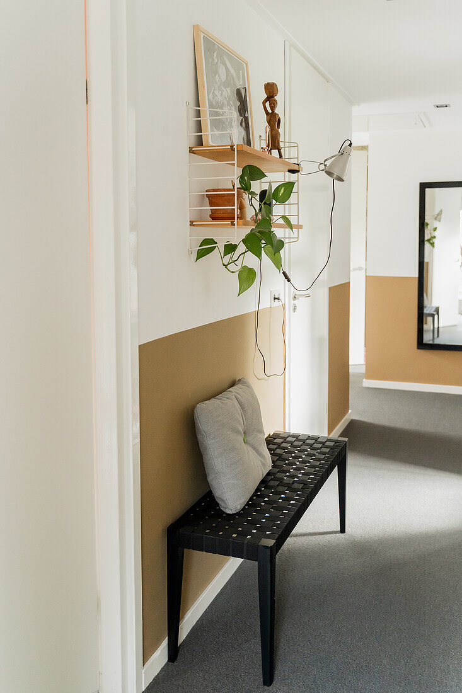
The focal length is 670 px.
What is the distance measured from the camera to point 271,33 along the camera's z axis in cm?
306

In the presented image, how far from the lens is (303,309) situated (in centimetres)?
380

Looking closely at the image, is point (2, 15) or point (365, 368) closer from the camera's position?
point (2, 15)

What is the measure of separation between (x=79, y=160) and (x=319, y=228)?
2.47 m

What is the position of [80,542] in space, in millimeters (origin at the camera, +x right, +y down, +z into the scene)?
(-426, 555, 1889)

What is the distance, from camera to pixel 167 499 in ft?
7.23

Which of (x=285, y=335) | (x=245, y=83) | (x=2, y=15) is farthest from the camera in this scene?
(x=285, y=335)

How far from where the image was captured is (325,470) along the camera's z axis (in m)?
2.68

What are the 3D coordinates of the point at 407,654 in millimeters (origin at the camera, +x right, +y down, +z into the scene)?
(599, 1047, 2260)

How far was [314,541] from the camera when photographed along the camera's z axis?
10.2 feet

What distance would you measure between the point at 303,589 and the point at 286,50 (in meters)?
2.49

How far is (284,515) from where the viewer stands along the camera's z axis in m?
2.24

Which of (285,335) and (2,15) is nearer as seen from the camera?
(2,15)

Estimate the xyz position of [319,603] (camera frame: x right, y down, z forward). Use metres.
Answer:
(0.34, 1.00, 2.59)

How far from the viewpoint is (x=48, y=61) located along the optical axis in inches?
65.1

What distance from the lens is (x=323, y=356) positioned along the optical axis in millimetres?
4270

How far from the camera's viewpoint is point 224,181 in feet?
8.52

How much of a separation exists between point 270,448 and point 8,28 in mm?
1949

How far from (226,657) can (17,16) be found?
2003 millimetres

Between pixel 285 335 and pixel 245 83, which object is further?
pixel 285 335

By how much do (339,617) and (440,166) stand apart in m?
4.55

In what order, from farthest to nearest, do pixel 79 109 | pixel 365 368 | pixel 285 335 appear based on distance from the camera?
pixel 365 368 > pixel 285 335 > pixel 79 109

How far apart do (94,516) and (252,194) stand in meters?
1.20
